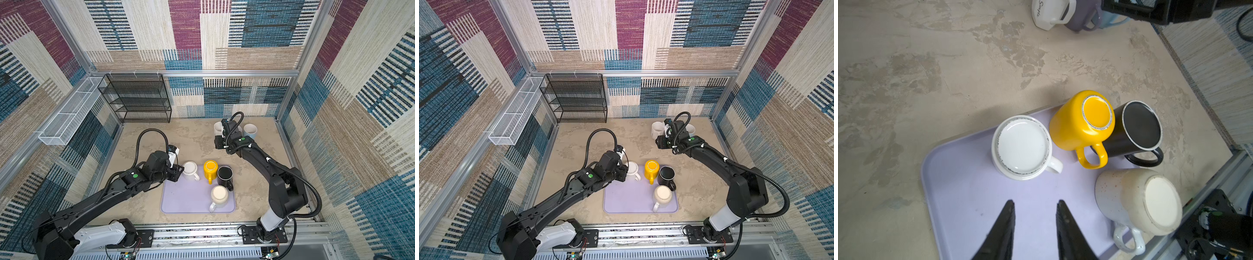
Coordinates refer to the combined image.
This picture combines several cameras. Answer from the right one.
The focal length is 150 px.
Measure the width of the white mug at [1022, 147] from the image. Approximately 8.0 centimetres.
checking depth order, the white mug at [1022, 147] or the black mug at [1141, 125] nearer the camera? Going with the white mug.
